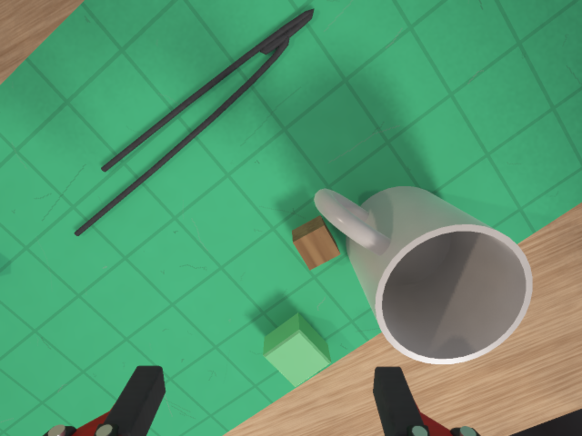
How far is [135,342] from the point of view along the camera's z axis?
9.95 inches

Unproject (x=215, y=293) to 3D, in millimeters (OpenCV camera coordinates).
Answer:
(-51, 52, 243)

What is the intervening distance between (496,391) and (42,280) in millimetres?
340

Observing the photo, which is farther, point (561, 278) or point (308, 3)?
point (561, 278)

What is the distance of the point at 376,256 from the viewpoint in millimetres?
169

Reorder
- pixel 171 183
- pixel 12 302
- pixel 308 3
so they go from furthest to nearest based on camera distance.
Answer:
pixel 12 302, pixel 171 183, pixel 308 3

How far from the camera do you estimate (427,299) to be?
21.8 centimetres

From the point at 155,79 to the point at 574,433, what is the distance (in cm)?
70.0

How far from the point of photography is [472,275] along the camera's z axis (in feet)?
0.66

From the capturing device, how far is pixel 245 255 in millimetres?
235

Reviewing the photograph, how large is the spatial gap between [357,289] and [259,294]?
6.8cm

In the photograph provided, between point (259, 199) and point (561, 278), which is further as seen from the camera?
point (561, 278)

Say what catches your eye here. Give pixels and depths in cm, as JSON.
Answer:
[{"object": "mug", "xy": [437, 279], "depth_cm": 22.8}, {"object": "block", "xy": [315, 242], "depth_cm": 21.0}]

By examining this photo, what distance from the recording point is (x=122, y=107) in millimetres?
205

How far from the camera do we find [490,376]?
26.9 cm

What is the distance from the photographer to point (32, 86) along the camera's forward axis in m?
0.20

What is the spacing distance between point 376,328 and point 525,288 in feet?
0.38

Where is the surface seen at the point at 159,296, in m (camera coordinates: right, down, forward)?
(-0.090, 0.054, 0.242)
